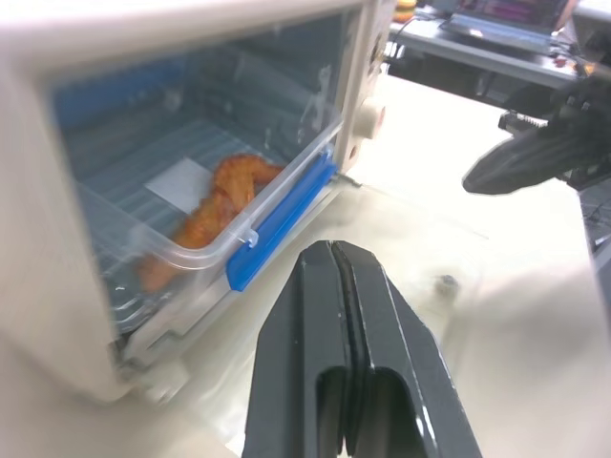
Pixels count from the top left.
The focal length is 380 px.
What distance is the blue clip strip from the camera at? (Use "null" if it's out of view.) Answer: 23.8 cm.
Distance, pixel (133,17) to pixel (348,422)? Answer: 12.2 cm.
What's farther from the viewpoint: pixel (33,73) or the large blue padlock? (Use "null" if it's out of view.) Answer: null
